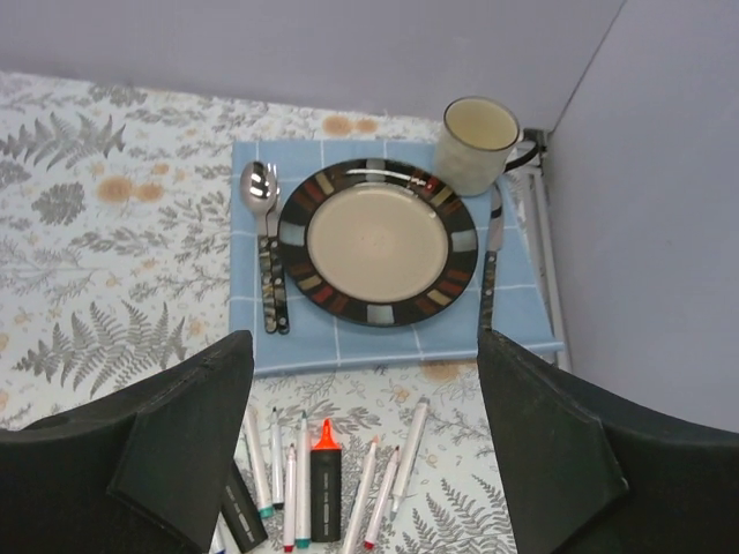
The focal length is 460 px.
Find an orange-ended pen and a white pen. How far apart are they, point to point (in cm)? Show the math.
Orange-ended pen: at (327, 453), depth ≈ 40.0 cm
White pen: at (409, 450), depth ≈ 41.3 cm
Gap across the image ≈ 7.4 cm
Depth gap = 41.3 - 40.0 = 1.3 cm
Total distance = √(gap across the image² + depth gap²) = √(7.4² + 1.3²) = 7.5 cm
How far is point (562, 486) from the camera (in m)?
0.084
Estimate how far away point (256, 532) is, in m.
0.369
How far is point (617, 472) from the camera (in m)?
0.066
